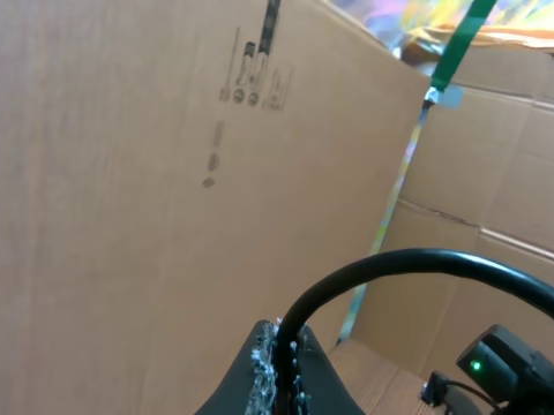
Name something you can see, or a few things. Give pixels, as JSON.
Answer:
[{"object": "thin black cable", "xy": [461, 268]}]

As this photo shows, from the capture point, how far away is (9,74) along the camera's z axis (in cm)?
24.8

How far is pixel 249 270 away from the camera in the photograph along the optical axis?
0.558 meters

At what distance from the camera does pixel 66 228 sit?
314 mm

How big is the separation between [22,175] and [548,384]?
0.525m

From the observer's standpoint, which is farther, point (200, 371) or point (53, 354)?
point (200, 371)

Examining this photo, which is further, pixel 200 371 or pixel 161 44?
pixel 200 371

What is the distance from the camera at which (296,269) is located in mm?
672

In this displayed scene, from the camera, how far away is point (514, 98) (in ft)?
2.673

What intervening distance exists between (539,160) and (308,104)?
0.601 metres

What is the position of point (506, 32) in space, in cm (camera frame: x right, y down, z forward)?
(51.0, -38.9, 81.1)

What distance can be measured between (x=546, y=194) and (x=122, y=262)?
86.0 centimetres

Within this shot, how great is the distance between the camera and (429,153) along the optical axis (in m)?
0.933

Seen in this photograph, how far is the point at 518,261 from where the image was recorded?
0.841 meters

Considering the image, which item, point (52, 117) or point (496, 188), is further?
point (496, 188)

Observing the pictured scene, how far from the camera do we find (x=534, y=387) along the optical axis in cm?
38.8

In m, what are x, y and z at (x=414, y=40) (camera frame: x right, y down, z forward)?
(0.346, -0.418, 0.926)

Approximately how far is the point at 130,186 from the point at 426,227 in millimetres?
801
